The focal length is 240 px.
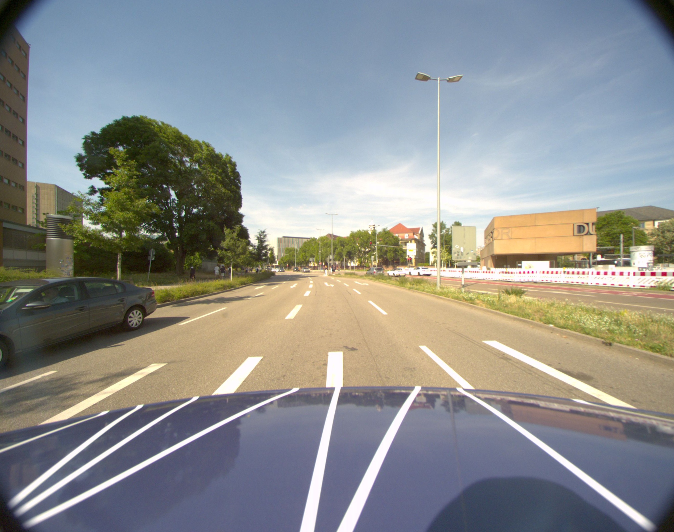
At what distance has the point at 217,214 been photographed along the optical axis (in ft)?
92.0

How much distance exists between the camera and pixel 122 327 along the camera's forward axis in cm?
584

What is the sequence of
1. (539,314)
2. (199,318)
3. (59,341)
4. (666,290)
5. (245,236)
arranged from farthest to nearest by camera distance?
(245,236)
(666,290)
(199,318)
(539,314)
(59,341)

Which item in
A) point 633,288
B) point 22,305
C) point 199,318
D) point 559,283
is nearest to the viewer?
point 22,305

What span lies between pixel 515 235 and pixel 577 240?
18.5 ft

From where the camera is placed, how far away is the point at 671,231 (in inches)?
2769

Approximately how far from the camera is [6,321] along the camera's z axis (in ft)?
12.6

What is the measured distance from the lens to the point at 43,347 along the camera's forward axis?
4.24 metres

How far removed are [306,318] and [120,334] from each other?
15.6ft

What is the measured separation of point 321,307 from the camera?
989cm

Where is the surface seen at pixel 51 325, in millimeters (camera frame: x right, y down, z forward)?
(-5294, 1040, 4364)

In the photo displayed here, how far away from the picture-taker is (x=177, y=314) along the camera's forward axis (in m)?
9.28

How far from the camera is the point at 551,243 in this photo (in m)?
27.0

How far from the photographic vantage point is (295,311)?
30.3ft

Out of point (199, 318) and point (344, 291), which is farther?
point (344, 291)

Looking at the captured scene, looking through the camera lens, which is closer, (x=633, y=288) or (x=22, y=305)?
(x=22, y=305)

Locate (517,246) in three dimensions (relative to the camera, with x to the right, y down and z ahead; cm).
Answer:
(2153, -260, 2843)

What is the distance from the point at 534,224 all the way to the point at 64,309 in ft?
122

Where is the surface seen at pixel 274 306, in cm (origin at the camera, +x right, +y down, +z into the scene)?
(-278, 168, 1034)

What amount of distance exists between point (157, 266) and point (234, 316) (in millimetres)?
35727

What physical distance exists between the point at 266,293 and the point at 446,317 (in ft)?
39.7

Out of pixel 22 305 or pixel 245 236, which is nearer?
pixel 22 305

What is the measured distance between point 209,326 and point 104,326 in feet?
7.50
